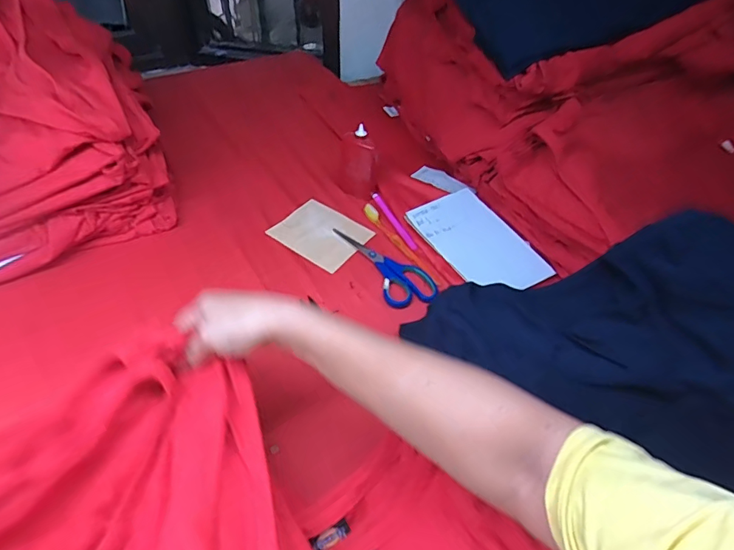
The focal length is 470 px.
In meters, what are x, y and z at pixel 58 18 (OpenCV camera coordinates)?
(-0.459, -0.381, 0.701)

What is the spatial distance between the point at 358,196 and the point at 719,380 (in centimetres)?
53.0

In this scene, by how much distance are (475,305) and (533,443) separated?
0.223m

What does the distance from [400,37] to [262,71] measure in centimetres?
40.9

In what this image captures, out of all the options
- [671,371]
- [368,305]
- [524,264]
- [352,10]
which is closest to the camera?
[671,371]

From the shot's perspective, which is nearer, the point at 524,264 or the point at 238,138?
the point at 524,264

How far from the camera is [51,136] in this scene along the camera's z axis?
0.566 meters

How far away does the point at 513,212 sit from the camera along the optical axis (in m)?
0.719

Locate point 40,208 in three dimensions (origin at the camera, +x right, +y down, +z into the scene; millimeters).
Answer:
(-408, -83, 587)

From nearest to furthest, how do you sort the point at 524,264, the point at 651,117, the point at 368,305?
the point at 368,305 → the point at 524,264 → the point at 651,117

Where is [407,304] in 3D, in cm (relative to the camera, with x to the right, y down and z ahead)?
(5.3, 3.9, 61.5)

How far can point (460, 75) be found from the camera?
768 mm

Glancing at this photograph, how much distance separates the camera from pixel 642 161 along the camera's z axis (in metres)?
0.888

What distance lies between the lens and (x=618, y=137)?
0.893 meters

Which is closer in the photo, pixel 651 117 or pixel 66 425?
pixel 66 425

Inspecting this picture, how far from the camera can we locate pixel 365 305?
2.032 ft

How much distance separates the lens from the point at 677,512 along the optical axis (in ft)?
0.708

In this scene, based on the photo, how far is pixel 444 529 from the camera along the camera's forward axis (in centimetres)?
38.7

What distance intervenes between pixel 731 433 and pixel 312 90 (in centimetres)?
92.7

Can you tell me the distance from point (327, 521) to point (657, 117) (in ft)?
2.749

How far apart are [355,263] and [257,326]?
308mm

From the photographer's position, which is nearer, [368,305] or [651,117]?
[368,305]

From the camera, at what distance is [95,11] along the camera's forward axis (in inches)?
45.42
